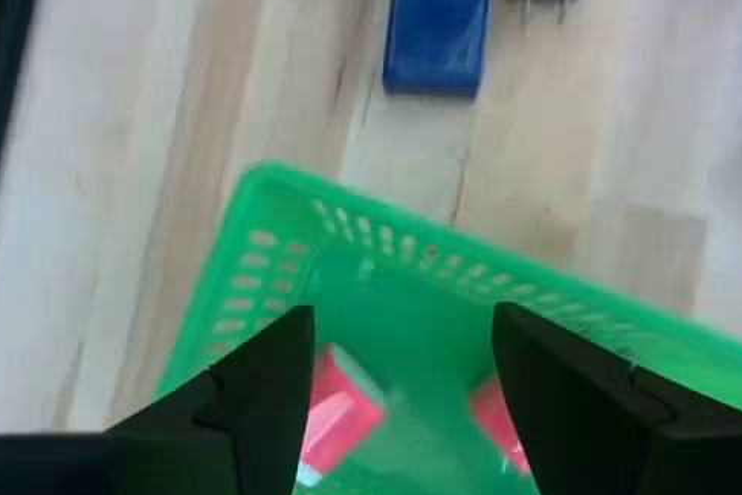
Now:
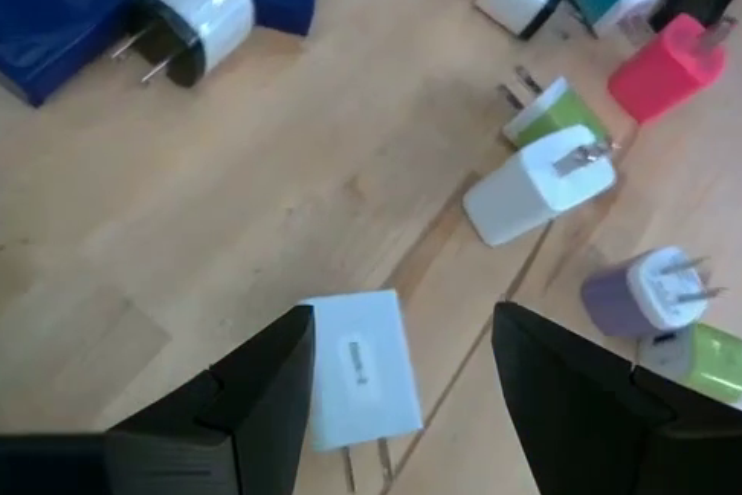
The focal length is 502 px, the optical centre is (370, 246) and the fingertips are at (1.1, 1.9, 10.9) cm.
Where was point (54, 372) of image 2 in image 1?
[639, 290]
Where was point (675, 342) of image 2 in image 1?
out of view
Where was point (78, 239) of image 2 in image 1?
[581, 187]
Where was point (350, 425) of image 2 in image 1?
out of view
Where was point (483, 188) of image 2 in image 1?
out of view
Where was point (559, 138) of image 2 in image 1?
out of view
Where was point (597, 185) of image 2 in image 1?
out of view
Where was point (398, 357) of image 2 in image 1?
out of view
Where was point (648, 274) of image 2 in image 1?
out of view
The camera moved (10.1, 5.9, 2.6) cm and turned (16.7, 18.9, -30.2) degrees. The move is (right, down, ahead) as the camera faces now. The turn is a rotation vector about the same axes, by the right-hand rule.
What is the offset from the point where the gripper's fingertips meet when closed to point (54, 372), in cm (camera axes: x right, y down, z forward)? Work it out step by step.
Same point in image 1: (639, 290)
Lens distortion: small
Without the rotation = (639, 290) rotated by (-16.7, -18.9, 30.2) degrees = (380, 519)
Shift in x = 380 - 54 = 326 px
Pixels from centre = 380 - 370 = 10 px
Depth = (focal length * move right - pixels from centre * move ahead) / shift = (502 * 10.1 - 10 * 2.6) / 326 = (5070.2 - 26) / 326 = 5044.2 / 326 = 15.5 cm
Right of the camera = (x - centre x) * depth / focal length = (54 - 370) * 15.5 / 502 = -9.8 cm
Down from the camera = (y - centre y) * depth / focal length = (372 - 246) * 15.5 / 502 = 3.9 cm
Offset = (right, down, depth) - fingertips = (-9.8, 3.9, 15.5) - (1.1, 1.9, 10.9) = (-10.9, 2.0, 4.6) cm
Would the fingertips close on that exact spot? no
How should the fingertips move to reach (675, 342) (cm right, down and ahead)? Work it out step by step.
Same point in image 1: out of view, so can't triangulate
Estimated depth ≈ 20.4 cm
Right of the camera ≈ 12.6 cm
Down from the camera ≈ 4.0 cm
Offset = (right, down, depth) - fingertips = (12.6, 4.0, 20.4) - (1.1, 1.9, 10.9) = (11.5, 2.1, 9.5) cm
Would the fingertips close on that exact spot? no
